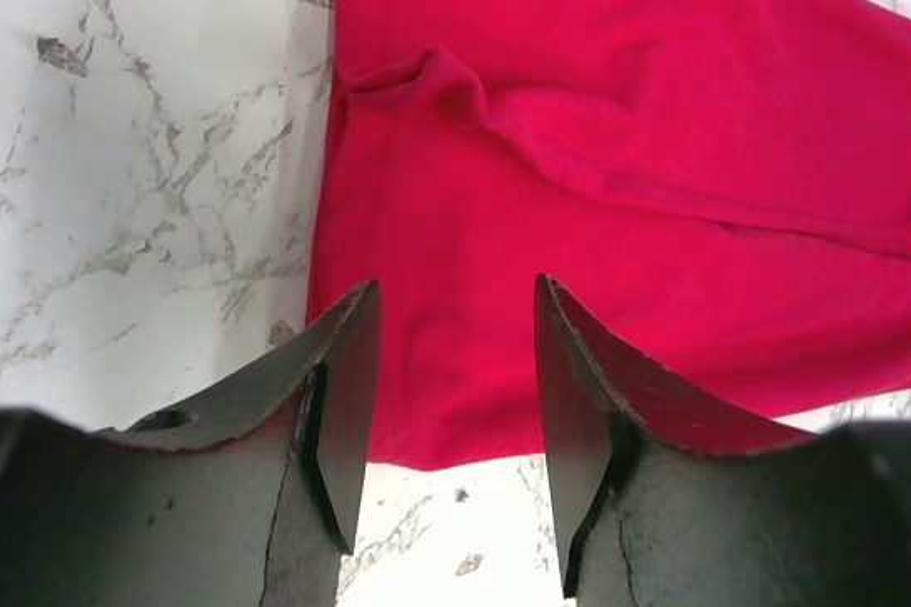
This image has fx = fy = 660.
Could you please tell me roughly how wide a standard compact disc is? A standard compact disc is about 12 centimetres in diameter.
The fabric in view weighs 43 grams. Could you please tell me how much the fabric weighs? 43 grams
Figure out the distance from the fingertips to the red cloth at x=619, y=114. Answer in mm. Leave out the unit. 120
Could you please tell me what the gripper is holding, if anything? Nothing between the jaws
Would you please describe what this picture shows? A dark two-jawed gripper is open above a wrinkled red cloth lying on a white, marble-patterned surface.
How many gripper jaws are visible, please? Two
